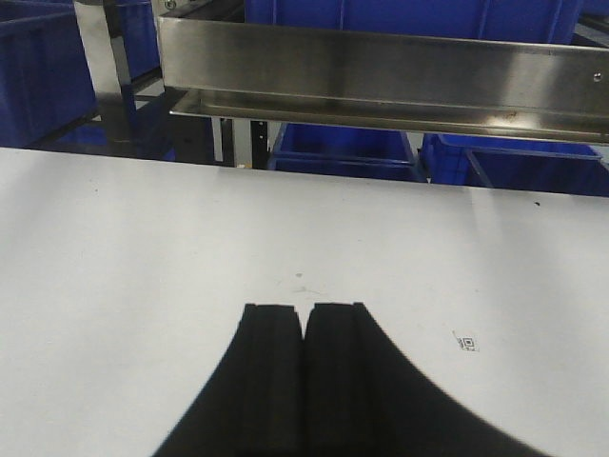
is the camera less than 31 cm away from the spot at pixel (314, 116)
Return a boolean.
False
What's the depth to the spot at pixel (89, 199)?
Approximately 51.7 cm
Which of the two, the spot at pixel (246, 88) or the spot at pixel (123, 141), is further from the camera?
The spot at pixel (123, 141)
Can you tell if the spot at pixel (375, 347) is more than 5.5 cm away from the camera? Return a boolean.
True
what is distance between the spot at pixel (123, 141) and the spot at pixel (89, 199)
Approximately 19.1 cm
